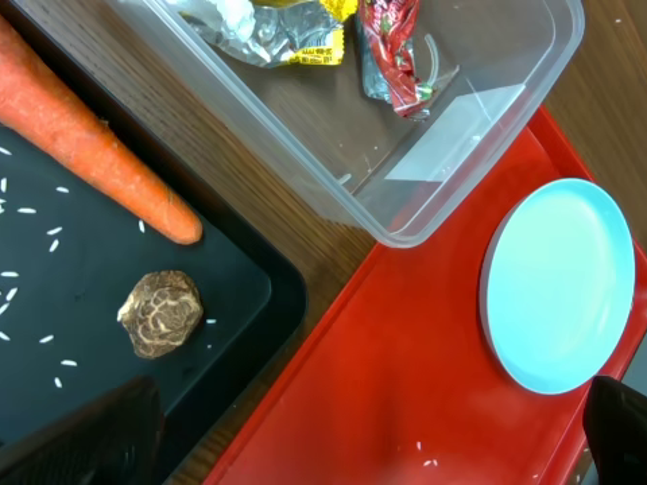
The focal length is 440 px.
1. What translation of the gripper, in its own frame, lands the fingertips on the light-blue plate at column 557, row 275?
0.162 m right; 0.126 m down; 0.270 m forward
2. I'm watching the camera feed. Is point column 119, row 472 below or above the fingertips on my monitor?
Below
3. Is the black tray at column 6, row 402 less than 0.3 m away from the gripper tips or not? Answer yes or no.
Yes
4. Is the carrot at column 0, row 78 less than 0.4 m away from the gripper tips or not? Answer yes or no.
Yes
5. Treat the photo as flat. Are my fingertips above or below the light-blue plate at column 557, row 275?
Below
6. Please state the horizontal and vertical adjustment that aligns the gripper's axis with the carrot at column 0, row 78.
0.154 m left; 0.055 m up
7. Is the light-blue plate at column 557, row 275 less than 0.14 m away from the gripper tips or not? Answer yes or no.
No
